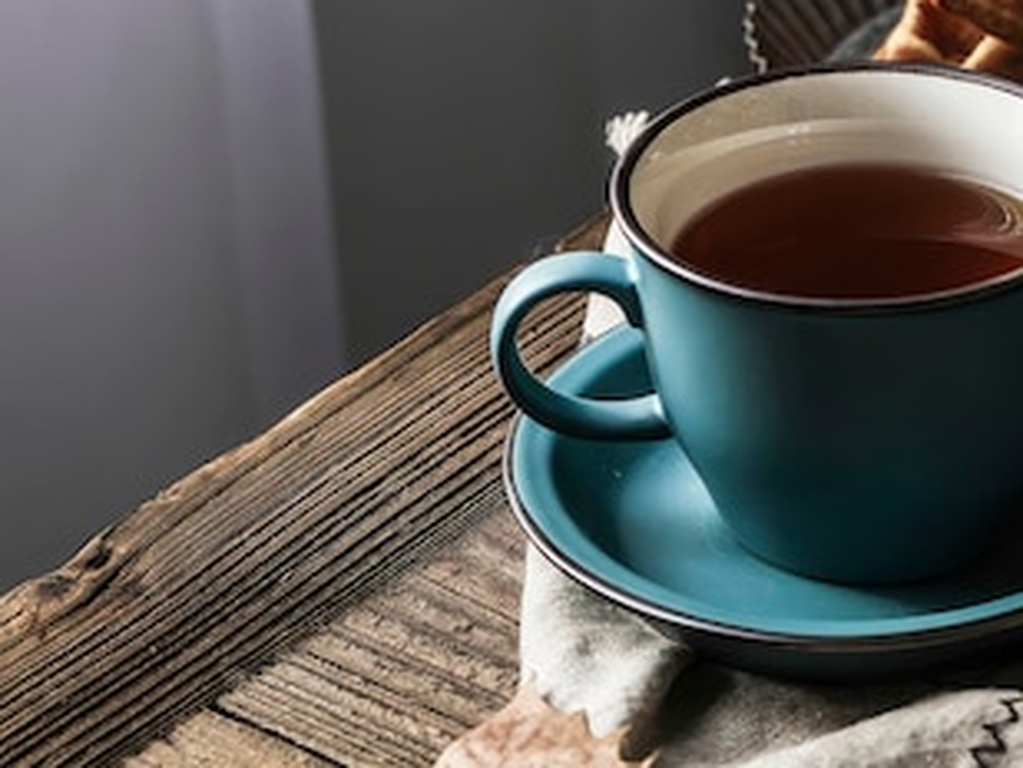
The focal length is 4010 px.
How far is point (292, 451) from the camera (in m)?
0.96
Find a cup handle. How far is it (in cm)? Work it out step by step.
Location: (544, 395)
Edge pixels: (541, 259), (600, 438)
Span in the image = sqrt((600 - 541)**2 + (438 - 259)**2) = 188 px
Physical span ~ 4.2 cm
Distance from the camera = focal length * physical span / span in the image = 4010 * 4.2 / 188 = 89.6 cm
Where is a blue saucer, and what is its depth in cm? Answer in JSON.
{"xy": [865, 630], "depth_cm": 84.6}
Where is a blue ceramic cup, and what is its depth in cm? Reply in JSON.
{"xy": [862, 342], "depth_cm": 83.2}
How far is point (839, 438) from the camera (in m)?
0.84
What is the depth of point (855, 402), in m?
0.84
